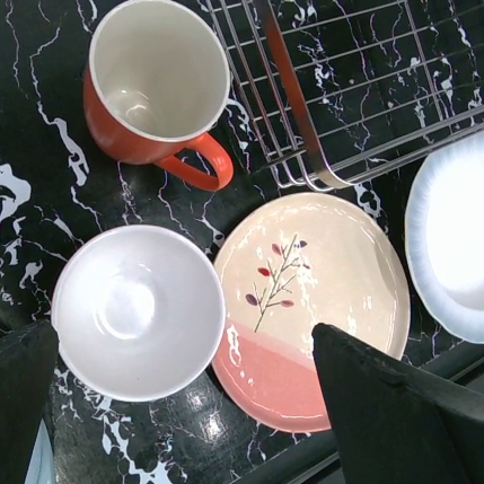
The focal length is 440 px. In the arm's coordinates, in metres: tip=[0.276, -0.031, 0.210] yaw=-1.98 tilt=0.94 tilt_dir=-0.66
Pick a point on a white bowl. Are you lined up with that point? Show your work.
White bowl: at (139, 313)
Where the gripper would land if lowered straight down: (108, 309)
Offset right in the image ≈ 0.024 m
Offset up in the image ≈ -0.004 m
Image right, in the arm's axes = (cos(yaw), sin(yaw)) = (cos(-1.98), sin(-1.98)) = (-0.398, -0.917)
Image up, in the arm's axes = (-sin(yaw), cos(yaw)) = (0.917, -0.398)
Move = offset right × image right + offset up × image up = 0.024 × (-0.398, -0.917) + (-0.004) × (0.917, -0.398) = (-0.013, -0.020) m
Target = tip + move = (0.276, -0.031) + (-0.013, -0.020) = (0.263, -0.051) m
Distance to move = √((-0.013)² + (-0.020)²) = 0.024 m
Lined up (within 0.02 m)? 0.024 ≥ 0.02, so no
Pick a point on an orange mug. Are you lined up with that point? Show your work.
Orange mug: at (157, 81)
Where the gripper would land if lowered straight down: (108, 309)
Offset right in the image ≈ 0.029 m
Offset up in the image ≈ 0.163 m
Image right, in the arm's axes = (cos(yaw), sin(yaw)) = (cos(-1.98), sin(-1.98)) = (-0.398, -0.917)
Image up, in the arm's axes = (-sin(yaw), cos(yaw)) = (0.917, -0.398)
Move = offset right × image right + offset up × image up = 0.029 × (-0.398, -0.917) + 0.163 × (0.917, -0.398) = (0.138, -0.091) m
Target = tip + move = (0.276, -0.031) + (0.138, -0.091) = (0.414, -0.122) m
Distance to move = √(0.138² + (-0.091)²) = 0.165 m
Lined up (within 0.02 m)? 0.165 ≥ 0.02, so no
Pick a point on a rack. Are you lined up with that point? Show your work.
Rack: at (352, 89)
Where the gripper would land if lowered straight down: (108, 309)
Offset right in the image ≈ 0.229 m
Offset up in the image ≈ 0.206 m
Image right, in the arm's axes = (cos(yaw), sin(yaw)) = (cos(-1.98), sin(-1.98)) = (-0.398, -0.917)
Image up, in the arm's axes = (-sin(yaw), cos(yaw)) = (0.917, -0.398)
Move = offset right × image right + offset up × image up = 0.229 × (-0.398, -0.917) + 0.206 × (0.917, -0.398) = (0.098, -0.292) m
Target = tip + move = (0.276, -0.031) + (0.098, -0.292) = (0.374, -0.323) m
Distance to move = √(0.098² + (-0.292)²) = 0.308 m
Lined up (within 0.02 m)? 0.308 ≥ 0.02, so no
